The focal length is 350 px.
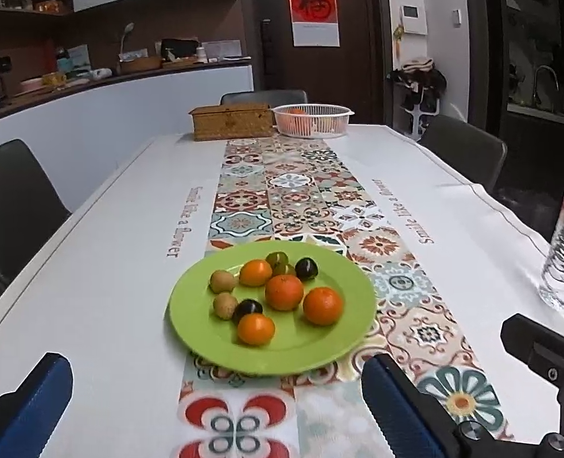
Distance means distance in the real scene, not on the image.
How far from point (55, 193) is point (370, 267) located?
1097mm

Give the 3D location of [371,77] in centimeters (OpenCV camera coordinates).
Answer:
(69.2, -110.3, 238.0)

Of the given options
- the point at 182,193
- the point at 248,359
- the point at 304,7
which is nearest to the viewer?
the point at 248,359

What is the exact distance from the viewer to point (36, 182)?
0.97 meters

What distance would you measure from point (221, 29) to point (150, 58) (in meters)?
0.49

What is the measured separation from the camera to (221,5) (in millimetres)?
1898

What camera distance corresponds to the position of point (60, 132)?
1.29m

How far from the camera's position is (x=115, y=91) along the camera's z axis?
181.8 centimetres

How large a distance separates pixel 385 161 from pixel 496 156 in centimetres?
28.6

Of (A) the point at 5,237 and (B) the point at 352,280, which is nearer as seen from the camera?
(B) the point at 352,280

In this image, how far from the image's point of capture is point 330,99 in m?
2.44

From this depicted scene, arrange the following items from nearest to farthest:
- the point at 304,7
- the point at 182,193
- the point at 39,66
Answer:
the point at 182,193, the point at 39,66, the point at 304,7

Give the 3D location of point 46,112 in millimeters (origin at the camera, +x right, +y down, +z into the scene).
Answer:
(-955, -515, 1177)

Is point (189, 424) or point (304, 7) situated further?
point (304, 7)

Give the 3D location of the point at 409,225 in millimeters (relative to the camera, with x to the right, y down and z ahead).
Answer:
(209, -8, 551)

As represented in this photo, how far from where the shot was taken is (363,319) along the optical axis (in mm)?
333

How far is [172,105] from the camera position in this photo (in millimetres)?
1919

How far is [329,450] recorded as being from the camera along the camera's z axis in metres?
0.23

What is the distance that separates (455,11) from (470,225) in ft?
6.07

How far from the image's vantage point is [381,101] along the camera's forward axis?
237.0 cm

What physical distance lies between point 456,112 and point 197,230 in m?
1.99

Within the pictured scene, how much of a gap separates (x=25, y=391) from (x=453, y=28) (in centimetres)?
239.5

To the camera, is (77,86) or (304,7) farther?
(304,7)
